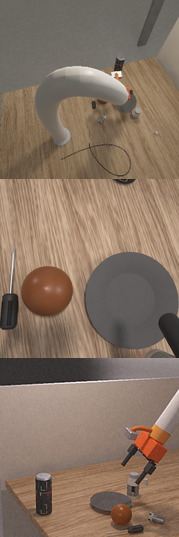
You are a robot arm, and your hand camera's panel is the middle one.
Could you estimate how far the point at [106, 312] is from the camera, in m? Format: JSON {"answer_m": 0.26}
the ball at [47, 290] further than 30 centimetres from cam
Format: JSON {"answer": false}
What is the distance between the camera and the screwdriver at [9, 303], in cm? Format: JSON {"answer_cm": 24}
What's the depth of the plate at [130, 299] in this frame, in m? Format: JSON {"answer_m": 0.27}
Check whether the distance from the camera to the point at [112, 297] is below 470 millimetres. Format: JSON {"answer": true}
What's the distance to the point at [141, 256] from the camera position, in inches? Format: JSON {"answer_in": 11}
